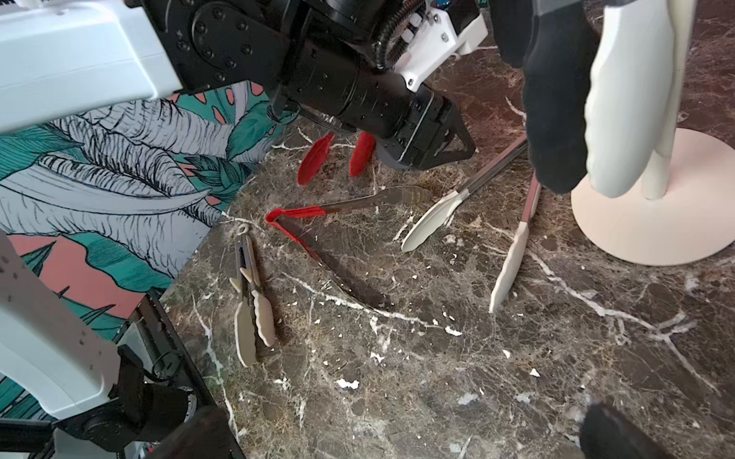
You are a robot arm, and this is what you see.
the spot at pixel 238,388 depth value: 50.0 centimetres
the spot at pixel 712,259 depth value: 26.7 centimetres
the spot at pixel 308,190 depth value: 61.7 centimetres
